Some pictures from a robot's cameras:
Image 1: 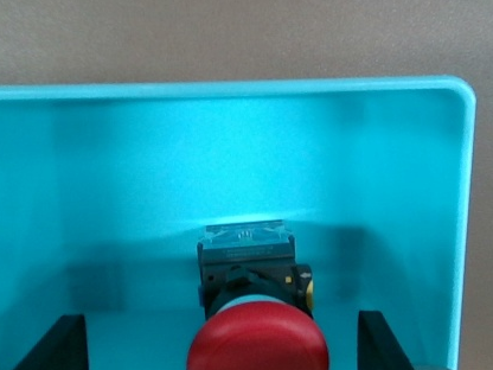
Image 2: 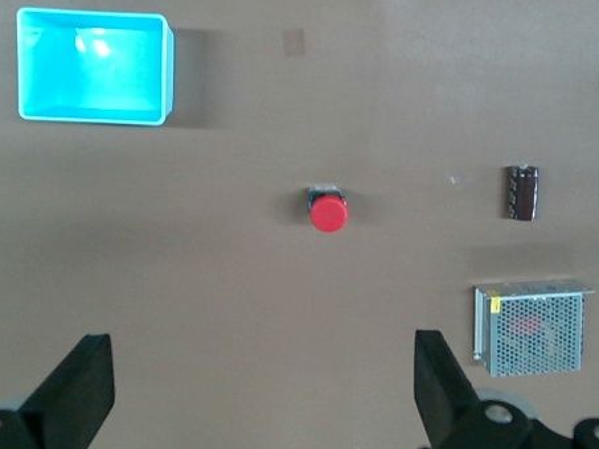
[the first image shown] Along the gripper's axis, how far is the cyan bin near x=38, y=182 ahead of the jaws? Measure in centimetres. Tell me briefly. 1.4 centimetres in the pointing direction.
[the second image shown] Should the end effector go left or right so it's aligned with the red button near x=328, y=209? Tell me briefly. Going by the photo, right.
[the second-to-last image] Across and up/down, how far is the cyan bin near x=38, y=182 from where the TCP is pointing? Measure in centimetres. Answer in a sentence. You'd go 7.2 centimetres left and 4.9 centimetres up.
